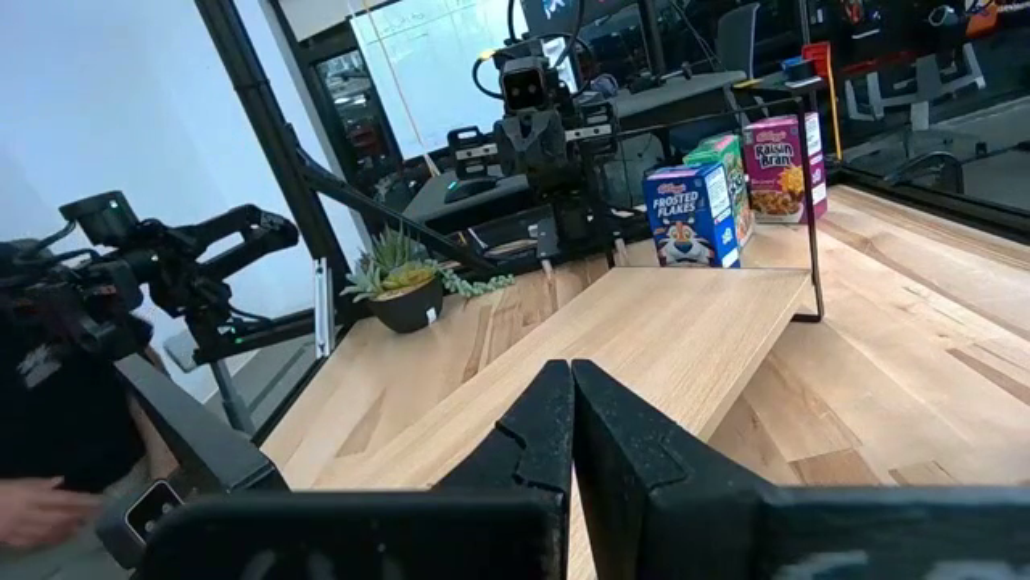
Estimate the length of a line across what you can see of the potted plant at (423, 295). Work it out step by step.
Real size ~ 9.9 cm
Endpoints: (408, 333), (436, 263)
Size in pixels = sqrt((436 - 408)**2 + (333 - 263)**2) = 75 px
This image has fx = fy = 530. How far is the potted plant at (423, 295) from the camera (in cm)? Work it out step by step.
Distance = focal length * real size / size in pixels = 530 * 9.9 / 75 = 70.0 cm
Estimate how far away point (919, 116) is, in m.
3.150
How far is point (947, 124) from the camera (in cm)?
333.5
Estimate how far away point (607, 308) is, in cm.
47.1
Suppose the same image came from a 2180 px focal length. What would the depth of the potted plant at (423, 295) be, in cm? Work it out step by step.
Distance = focal length * real size / size in pixels = 2180 * 9.9 / 75 = 287.8 cm
